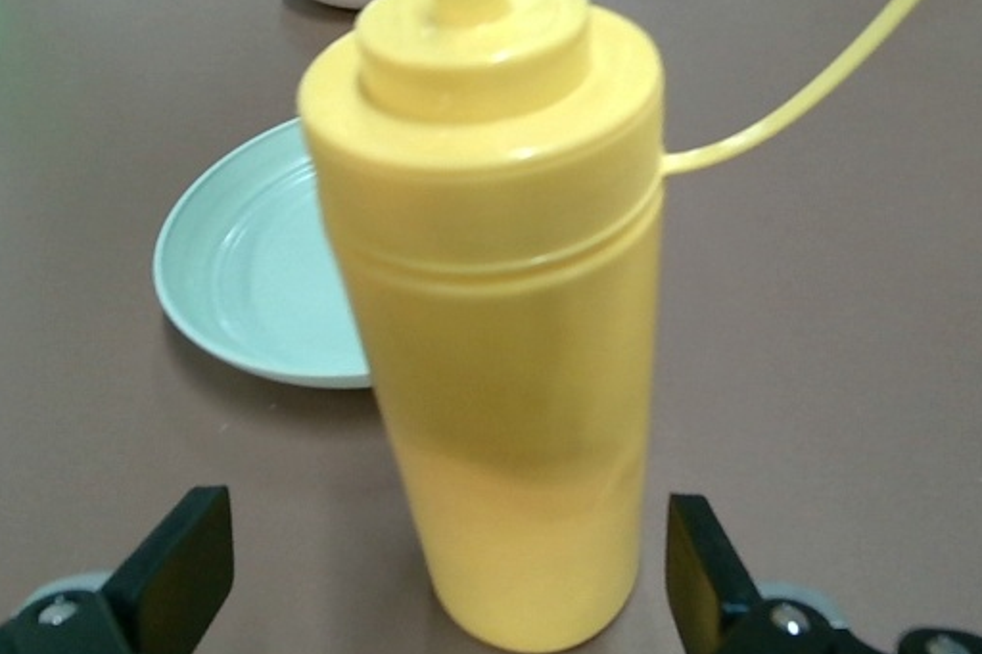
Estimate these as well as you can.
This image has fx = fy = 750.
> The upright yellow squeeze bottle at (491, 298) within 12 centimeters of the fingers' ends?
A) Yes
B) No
A
